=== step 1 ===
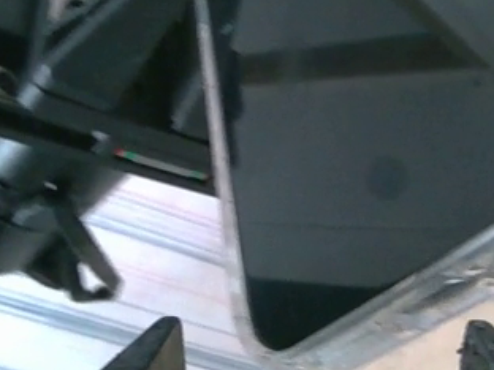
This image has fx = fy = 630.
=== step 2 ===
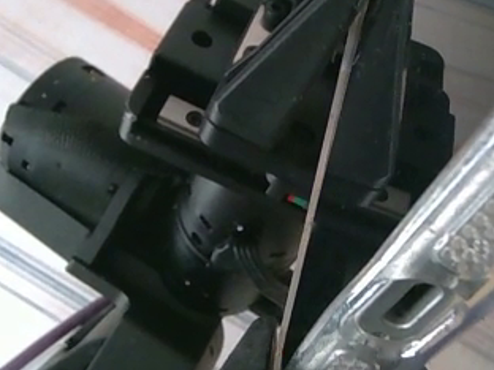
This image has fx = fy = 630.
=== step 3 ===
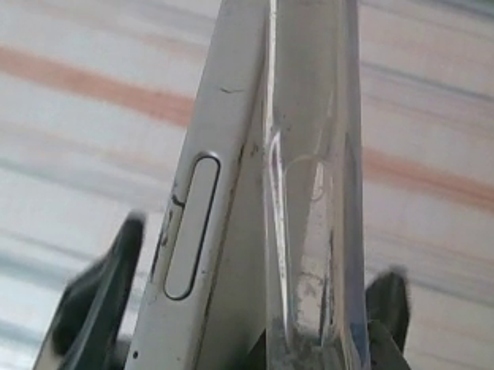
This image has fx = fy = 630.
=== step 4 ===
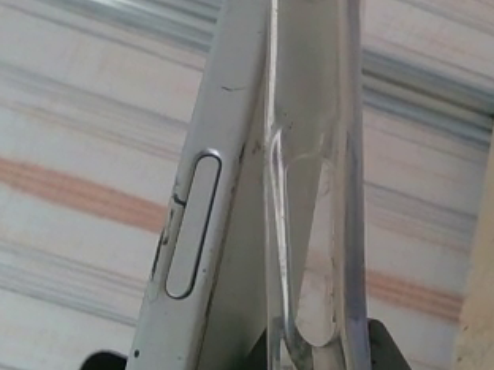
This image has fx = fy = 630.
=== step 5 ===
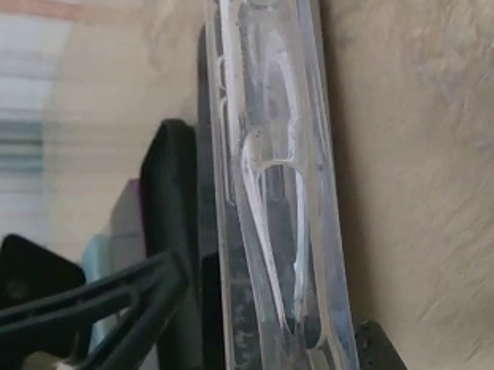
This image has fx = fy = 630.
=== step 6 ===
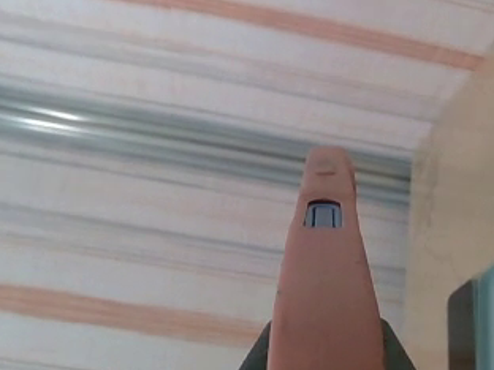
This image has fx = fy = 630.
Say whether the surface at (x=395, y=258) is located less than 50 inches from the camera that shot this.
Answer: yes
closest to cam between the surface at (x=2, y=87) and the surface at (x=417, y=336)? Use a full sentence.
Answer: Comparing how far the surface at (x=2, y=87) and the surface at (x=417, y=336) are from the camera, the nearer is the surface at (x=417, y=336).
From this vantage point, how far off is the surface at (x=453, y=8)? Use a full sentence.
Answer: The range from the camera to the surface at (x=453, y=8) is 23.1 inches.
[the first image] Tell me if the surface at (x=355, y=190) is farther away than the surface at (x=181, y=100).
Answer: no
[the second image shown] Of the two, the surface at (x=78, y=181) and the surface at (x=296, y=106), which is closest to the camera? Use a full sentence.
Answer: Measured from the camera, the closer of the surface at (x=78, y=181) and the surface at (x=296, y=106) is the surface at (x=296, y=106).
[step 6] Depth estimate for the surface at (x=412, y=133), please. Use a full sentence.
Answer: The range from the camera to the surface at (x=412, y=133) is 32.5 inches.
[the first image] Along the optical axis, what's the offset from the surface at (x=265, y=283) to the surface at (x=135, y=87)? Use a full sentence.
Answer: The camera's distance to the surface at (x=135, y=87) is greater than its distance to the surface at (x=265, y=283) by 2.8 inches.
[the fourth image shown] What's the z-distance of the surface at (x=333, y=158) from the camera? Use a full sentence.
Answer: The depth of the surface at (x=333, y=158) is 3.0 inches.
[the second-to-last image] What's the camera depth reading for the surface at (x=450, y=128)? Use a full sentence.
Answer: Along the camera's viewing axis, the surface at (x=450, y=128) is 5.7 inches out.
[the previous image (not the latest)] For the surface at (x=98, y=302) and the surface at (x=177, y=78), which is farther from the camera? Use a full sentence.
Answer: Between the surface at (x=177, y=78) and the surface at (x=98, y=302), the one that lies farther from the camera is the surface at (x=177, y=78).
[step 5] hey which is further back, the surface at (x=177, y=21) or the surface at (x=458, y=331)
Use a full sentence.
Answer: For the surface at (x=177, y=21) versus the surface at (x=458, y=331), the deeper object is the surface at (x=177, y=21).
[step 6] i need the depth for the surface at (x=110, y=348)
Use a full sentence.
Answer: The surface at (x=110, y=348) sits 32.6 inches from the camera.
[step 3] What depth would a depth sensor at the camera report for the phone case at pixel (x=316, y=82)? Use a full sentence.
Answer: The distance from the camera to the phone case at pixel (x=316, y=82) is 3.1 inches.
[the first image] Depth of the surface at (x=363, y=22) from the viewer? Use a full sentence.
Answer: Along the camera's viewing axis, the surface at (x=363, y=22) is 3.8 inches out.
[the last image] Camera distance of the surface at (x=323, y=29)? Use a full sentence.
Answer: Looking through the camera, the surface at (x=323, y=29) is about 25.8 inches away.
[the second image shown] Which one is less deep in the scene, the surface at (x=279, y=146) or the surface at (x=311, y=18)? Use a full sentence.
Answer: Comparing the surface at (x=279, y=146) with the surface at (x=311, y=18), the nearer to the camera is the surface at (x=311, y=18).
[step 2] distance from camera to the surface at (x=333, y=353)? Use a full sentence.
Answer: The depth of the surface at (x=333, y=353) is 2.9 inches.
